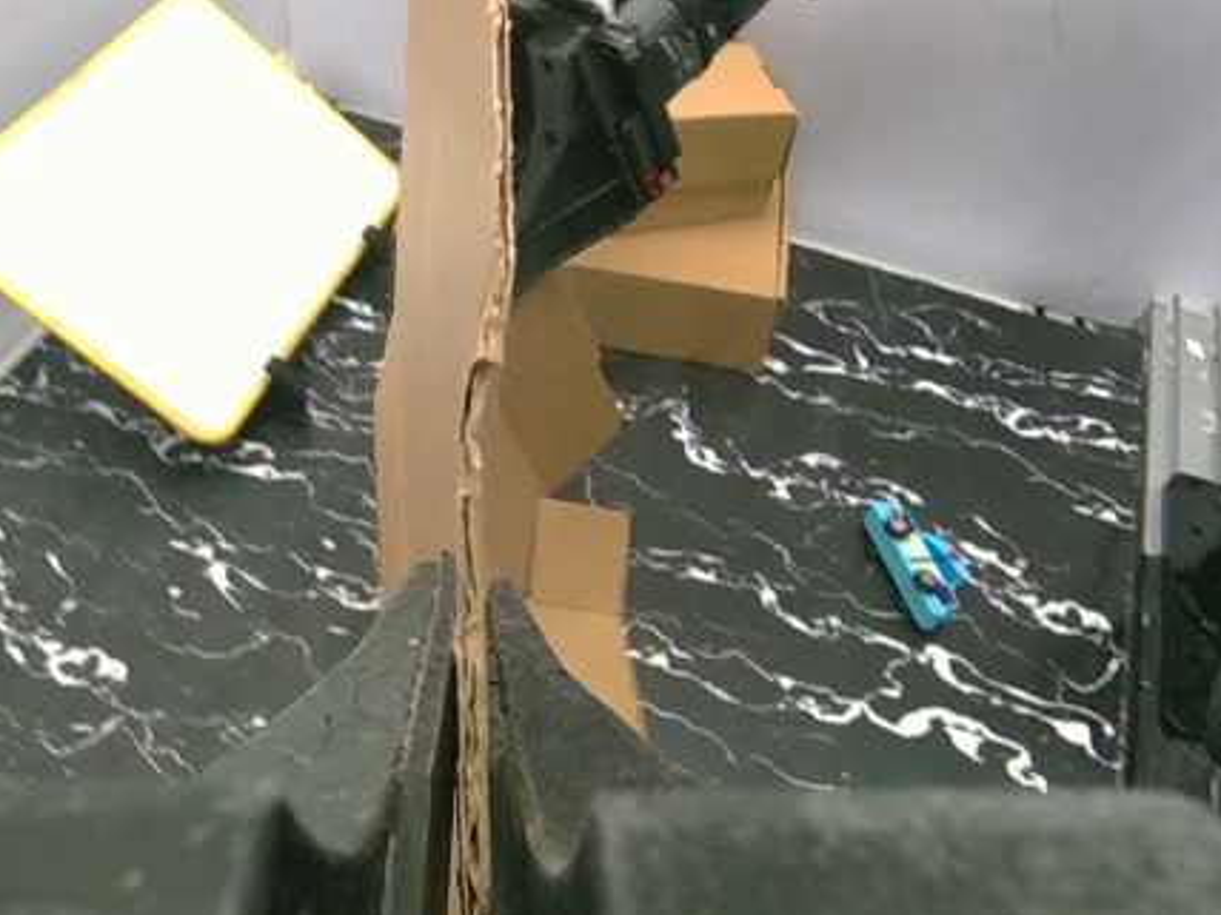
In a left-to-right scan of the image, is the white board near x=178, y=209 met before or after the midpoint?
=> before
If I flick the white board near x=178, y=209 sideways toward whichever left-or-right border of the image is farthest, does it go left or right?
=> right
